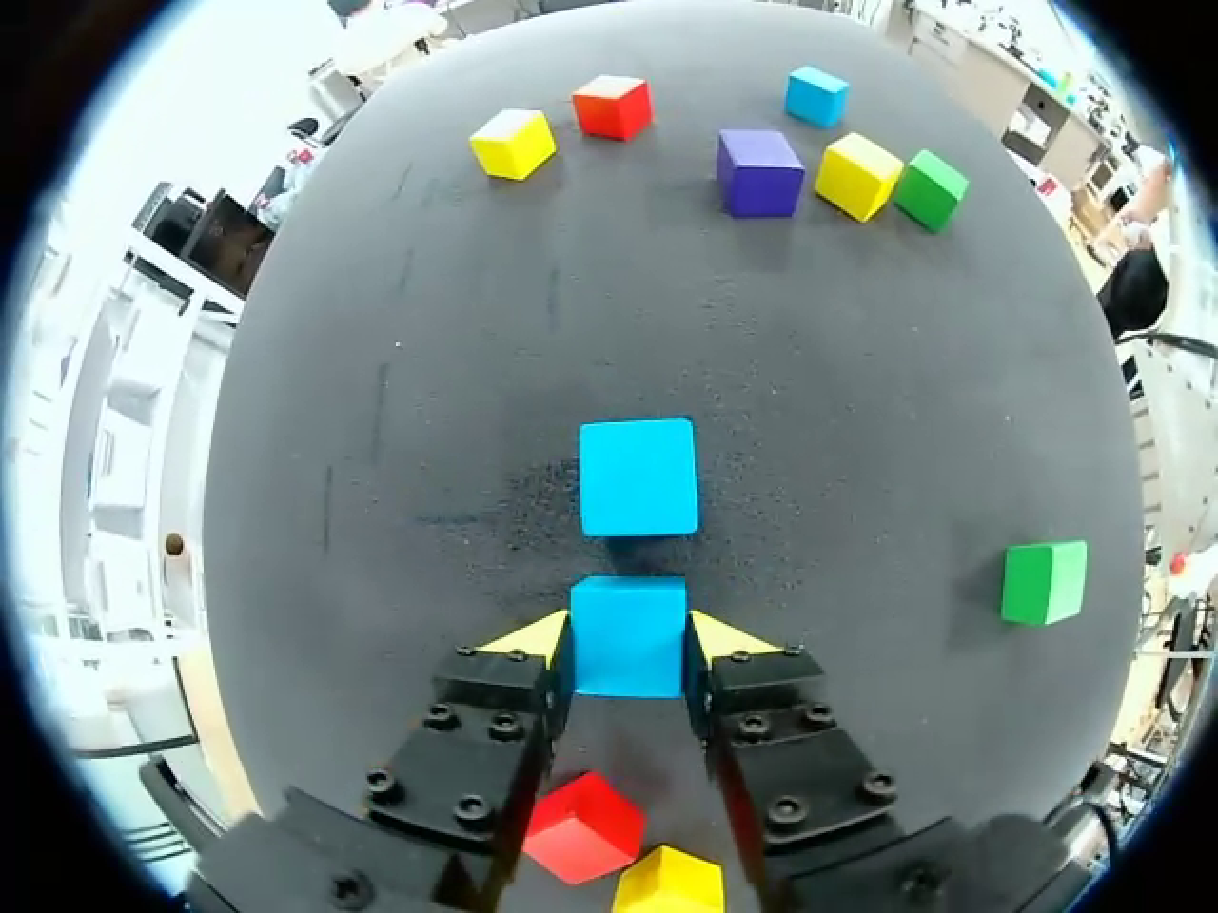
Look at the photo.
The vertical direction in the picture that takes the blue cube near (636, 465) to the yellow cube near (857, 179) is up.
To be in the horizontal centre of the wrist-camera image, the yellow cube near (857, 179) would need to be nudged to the left.
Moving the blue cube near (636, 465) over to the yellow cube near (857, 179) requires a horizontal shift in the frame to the right.
